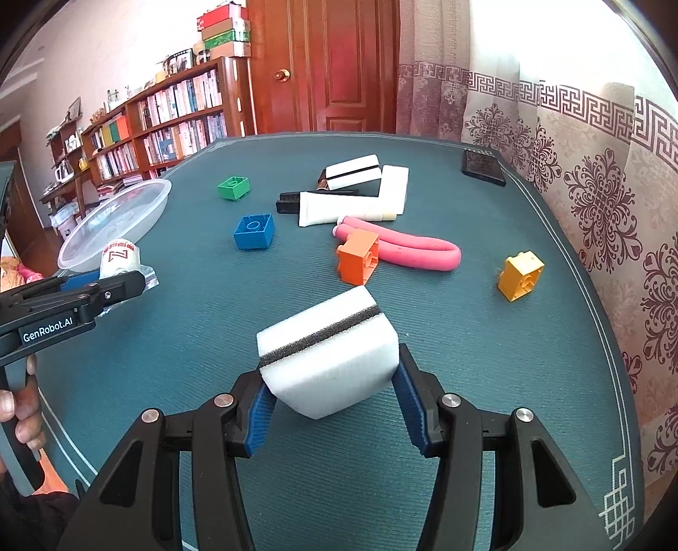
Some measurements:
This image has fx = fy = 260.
[request] How long would a straight line from point (287, 69) to point (386, 495) be (millimetres)?
[reply] 1452 millimeters
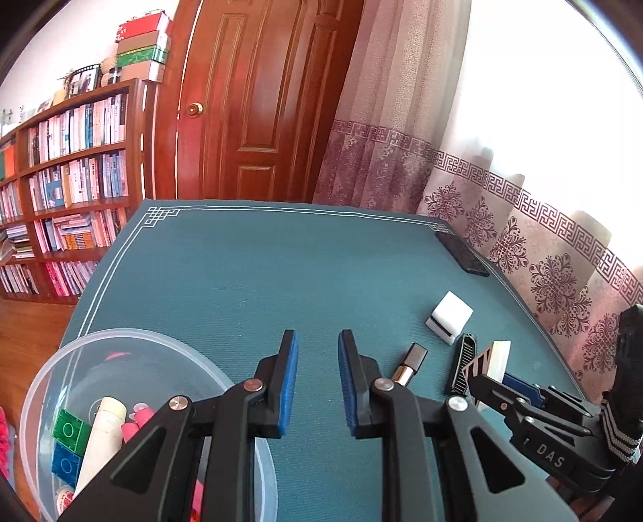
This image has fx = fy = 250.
[request] How long would a straight line from point (224, 115) to point (196, 114) be (millimetres)?
[reply] 128 millimeters
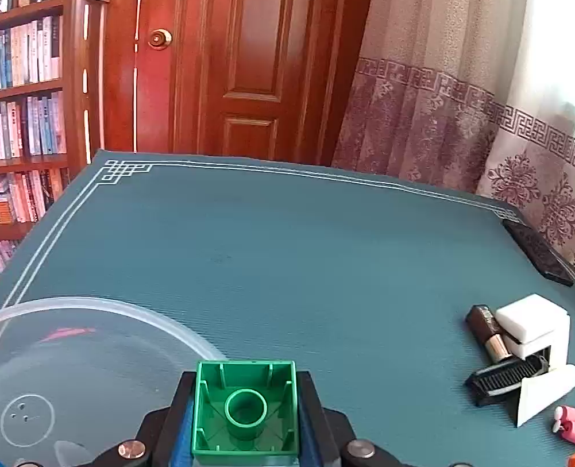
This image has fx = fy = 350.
[request] How long would a straight line from point (250, 237) to point (169, 282) be (millimetres)?
[reply] 101 millimeters
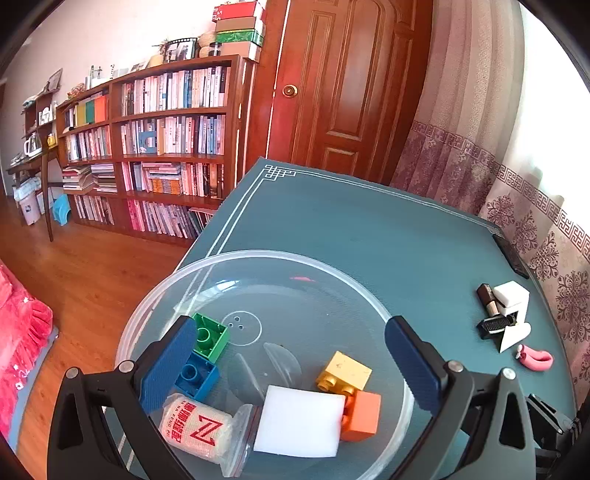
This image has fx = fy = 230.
[request] How long would a straight line from point (309, 113) to point (240, 247) be (millimetres)?
[reply] 985 millimeters
